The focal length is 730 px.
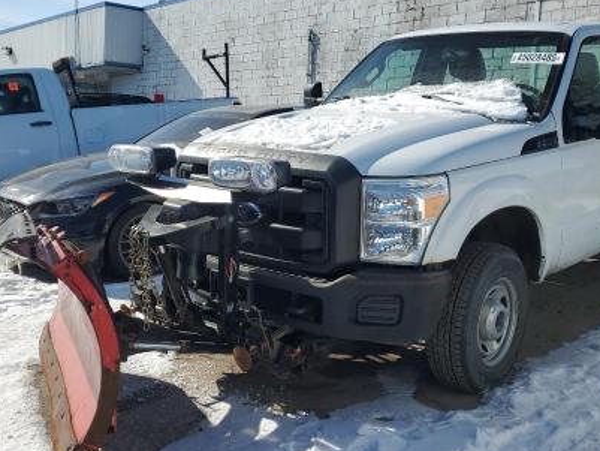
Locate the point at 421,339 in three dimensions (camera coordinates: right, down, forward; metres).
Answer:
(0.58, 0.54, 3.42)

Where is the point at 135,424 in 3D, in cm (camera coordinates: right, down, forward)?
(-81, 99, 361)

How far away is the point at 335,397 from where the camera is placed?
12.7 feet

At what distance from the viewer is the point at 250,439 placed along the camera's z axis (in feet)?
11.2

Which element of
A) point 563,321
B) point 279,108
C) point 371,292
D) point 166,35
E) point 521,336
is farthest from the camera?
point 166,35

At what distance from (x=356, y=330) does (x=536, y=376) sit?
1351 millimetres

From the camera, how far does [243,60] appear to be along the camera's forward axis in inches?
730

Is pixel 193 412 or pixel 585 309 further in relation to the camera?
pixel 585 309

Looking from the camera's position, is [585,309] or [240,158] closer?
[240,158]

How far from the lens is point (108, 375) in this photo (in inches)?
109

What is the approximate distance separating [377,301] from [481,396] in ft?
3.11

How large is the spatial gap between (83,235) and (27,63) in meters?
23.8

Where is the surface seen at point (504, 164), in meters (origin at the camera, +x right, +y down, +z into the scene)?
(1.06, -0.32, 3.72)

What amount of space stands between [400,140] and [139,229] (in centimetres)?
135

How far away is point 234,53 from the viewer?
1881 centimetres

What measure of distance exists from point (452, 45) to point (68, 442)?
11.4 feet

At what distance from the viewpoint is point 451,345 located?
3598mm

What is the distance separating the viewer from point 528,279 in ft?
14.0

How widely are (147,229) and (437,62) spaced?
2454 mm

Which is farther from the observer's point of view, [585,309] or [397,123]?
[585,309]

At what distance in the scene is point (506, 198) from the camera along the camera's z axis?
3.73 m

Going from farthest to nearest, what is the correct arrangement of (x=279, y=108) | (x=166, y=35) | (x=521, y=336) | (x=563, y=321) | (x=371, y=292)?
(x=166, y=35) → (x=279, y=108) → (x=563, y=321) → (x=521, y=336) → (x=371, y=292)

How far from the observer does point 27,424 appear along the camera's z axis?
11.9 feet
